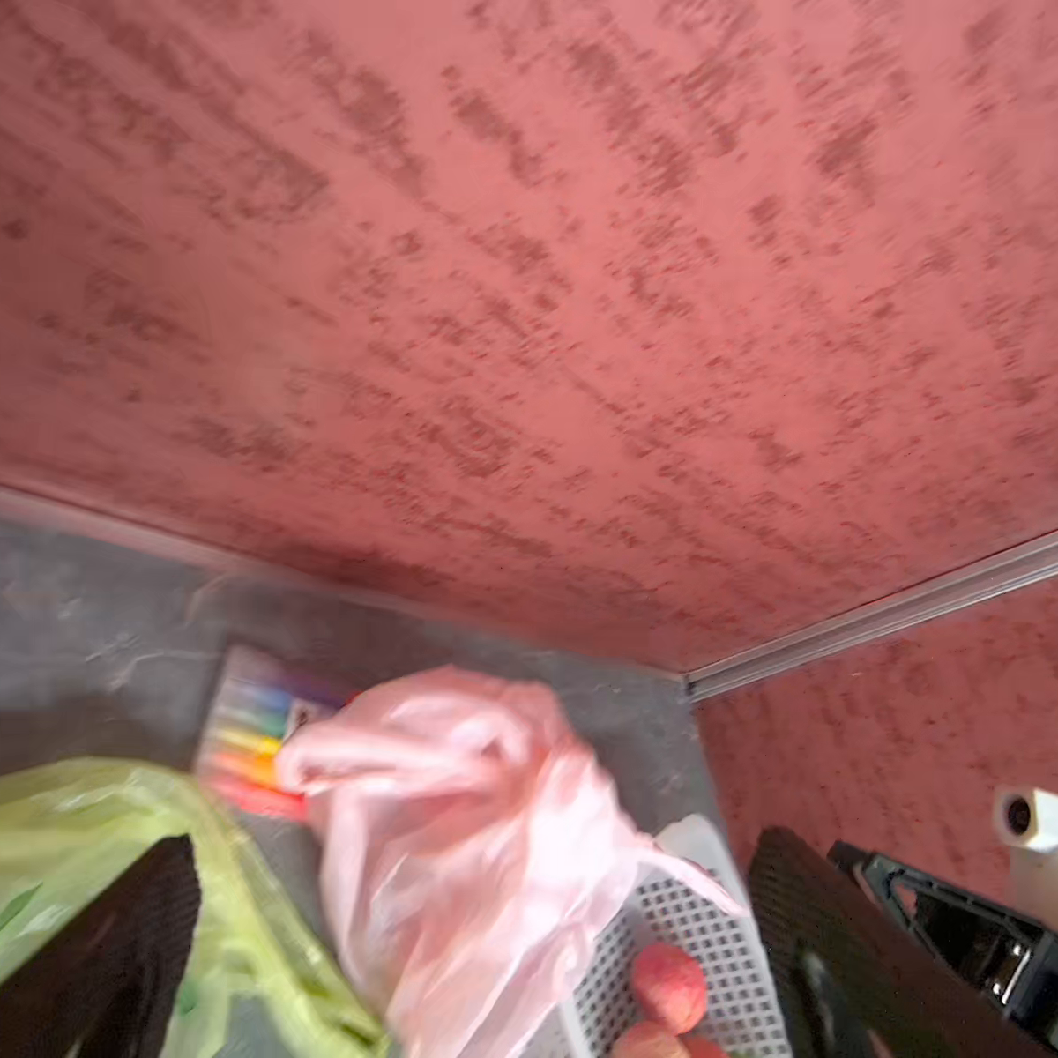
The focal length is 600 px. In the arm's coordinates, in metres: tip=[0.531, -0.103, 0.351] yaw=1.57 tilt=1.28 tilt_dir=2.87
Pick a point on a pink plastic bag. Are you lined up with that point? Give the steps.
Pink plastic bag: pixel (483, 850)
Where the gripper would land if it went straight down: (14, 1001)
Error right in the image ≈ 0.189 m
Error up in the image ≈ 0.069 m
Image right, in the arm's axes = (cos(yaw), sin(yaw)) = (cos(1.57), sin(1.57)) = (0.001, 1.000)
Image up, in the arm's axes = (-sin(yaw), cos(yaw)) = (-1.000, 0.001)
Move = error right × image right + error up × image up = 0.189 × (0.001, 1.000) + 0.069 × (-1.000, 0.001) = (-0.069, 0.189) m
Goal = tip + move = (0.531, -0.103) + (-0.069, 0.189) = (0.462, 0.086) m
Length of the move = √((-0.069)² + 0.189²) = 0.201 m
Lined up (within 0.02 m)? 0.201 ≥ 0.02, so no
